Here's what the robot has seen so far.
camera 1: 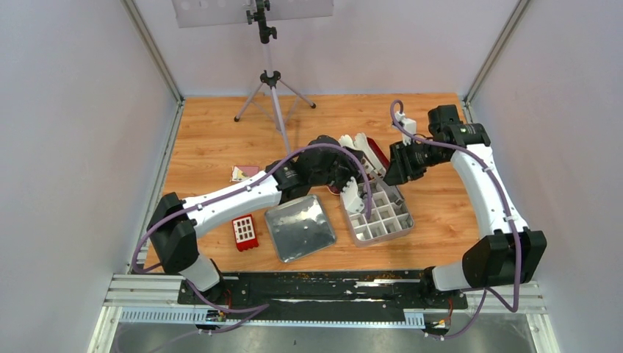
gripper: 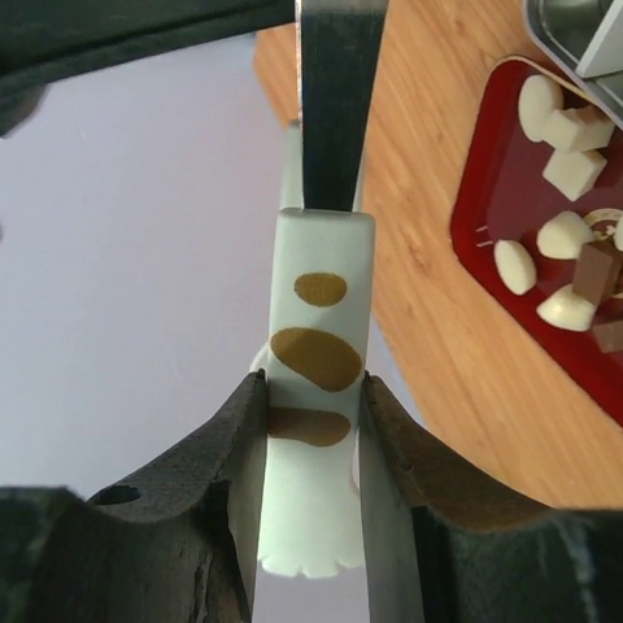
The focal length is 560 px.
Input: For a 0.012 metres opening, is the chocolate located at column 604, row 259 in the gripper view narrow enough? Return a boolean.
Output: False
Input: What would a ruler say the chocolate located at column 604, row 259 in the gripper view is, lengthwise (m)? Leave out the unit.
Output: 0.04
